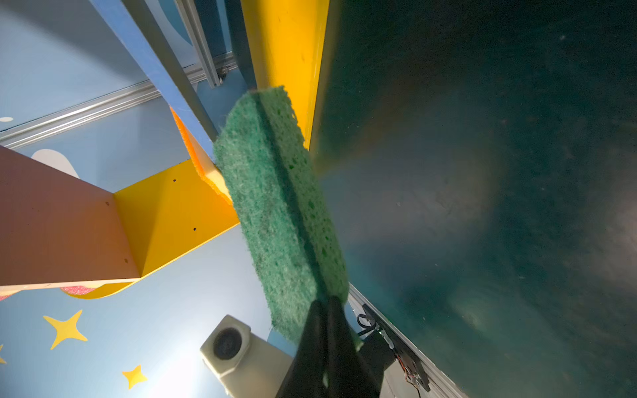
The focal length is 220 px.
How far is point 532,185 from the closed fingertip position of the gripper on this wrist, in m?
0.116

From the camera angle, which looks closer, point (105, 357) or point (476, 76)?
point (476, 76)

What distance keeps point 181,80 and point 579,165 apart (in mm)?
256

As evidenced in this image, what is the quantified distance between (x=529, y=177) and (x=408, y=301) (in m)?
0.258

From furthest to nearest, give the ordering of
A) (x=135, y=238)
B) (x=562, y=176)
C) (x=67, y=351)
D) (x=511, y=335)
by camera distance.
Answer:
1. (x=67, y=351)
2. (x=135, y=238)
3. (x=511, y=335)
4. (x=562, y=176)

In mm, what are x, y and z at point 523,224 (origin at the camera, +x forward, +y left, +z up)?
(122, -110, -22)

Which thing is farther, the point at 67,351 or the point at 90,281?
the point at 67,351

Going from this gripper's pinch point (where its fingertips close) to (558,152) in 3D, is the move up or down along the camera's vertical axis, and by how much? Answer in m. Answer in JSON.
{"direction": "up", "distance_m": 0.062}

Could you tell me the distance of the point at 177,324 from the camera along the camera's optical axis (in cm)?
64.7

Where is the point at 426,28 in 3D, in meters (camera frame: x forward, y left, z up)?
(0.121, -0.057, 0.078)

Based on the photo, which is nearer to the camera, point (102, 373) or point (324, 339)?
point (324, 339)

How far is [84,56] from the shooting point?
0.487 m

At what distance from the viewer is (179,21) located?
0.493 metres

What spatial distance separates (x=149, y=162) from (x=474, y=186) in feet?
2.552

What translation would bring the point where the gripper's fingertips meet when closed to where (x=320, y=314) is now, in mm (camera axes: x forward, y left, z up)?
(-14, -1, 5)

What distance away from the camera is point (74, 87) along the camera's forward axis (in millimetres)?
535

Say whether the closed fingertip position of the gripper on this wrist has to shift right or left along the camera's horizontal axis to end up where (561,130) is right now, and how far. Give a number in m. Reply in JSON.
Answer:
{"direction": "right", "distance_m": 0.099}

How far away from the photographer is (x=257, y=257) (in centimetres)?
12.8

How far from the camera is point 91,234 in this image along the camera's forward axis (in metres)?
0.399

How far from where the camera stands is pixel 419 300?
28.0 centimetres

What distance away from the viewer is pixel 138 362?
0.619m

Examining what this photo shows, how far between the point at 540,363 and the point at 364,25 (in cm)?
25.2

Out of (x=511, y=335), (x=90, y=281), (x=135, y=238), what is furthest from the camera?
(x=135, y=238)

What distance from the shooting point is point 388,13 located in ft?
0.449

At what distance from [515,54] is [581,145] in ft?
0.140

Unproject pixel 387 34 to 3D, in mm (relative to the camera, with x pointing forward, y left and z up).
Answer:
(145, -43, 89)
